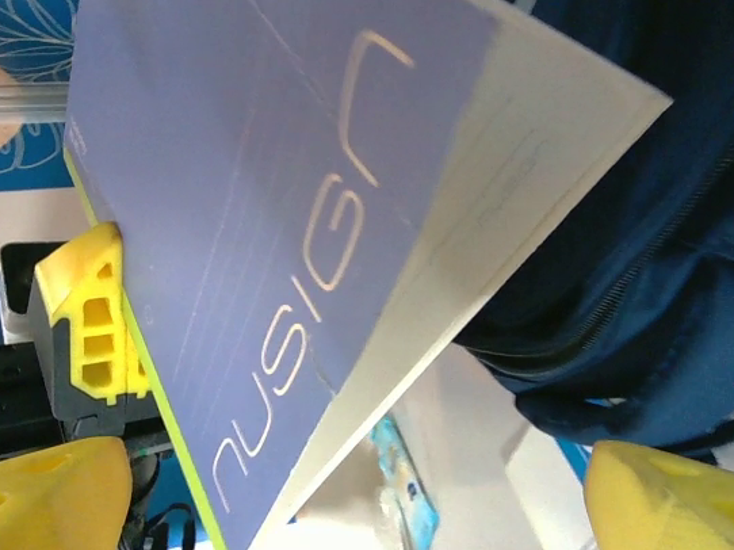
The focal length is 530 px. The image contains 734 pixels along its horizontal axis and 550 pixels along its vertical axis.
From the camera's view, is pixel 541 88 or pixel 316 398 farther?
pixel 316 398

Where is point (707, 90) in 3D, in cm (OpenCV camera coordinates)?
(9.6, -5.2, 15.2)

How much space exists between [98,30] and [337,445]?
0.606 ft

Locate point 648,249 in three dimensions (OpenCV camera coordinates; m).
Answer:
(0.089, -0.008, 0.171)

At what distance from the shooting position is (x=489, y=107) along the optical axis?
69 mm

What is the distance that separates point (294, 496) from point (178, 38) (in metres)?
0.118

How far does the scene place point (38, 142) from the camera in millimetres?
741

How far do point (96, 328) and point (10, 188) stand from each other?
27.07 inches

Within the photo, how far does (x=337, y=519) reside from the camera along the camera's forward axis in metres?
0.777

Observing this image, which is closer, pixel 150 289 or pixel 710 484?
pixel 710 484

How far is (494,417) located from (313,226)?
36.3 cm

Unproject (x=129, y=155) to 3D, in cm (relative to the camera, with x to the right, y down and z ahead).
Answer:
(-8.0, -4.0, 17.6)

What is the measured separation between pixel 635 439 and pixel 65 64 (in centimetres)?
78.3

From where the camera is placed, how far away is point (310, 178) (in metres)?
0.096

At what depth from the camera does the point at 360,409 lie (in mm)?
95

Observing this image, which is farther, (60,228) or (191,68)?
(60,228)

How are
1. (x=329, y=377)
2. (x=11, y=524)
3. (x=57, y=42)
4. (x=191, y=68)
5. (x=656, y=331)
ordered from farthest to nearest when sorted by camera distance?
(x=57, y=42) → (x=656, y=331) → (x=191, y=68) → (x=329, y=377) → (x=11, y=524)

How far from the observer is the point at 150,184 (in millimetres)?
162

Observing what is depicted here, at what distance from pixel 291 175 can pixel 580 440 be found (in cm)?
19.9

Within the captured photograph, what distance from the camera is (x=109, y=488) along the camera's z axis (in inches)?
3.40

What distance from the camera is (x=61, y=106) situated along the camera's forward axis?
2.425ft

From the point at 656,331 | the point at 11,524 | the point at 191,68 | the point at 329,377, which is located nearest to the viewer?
the point at 11,524

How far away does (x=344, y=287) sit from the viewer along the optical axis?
0.298 ft
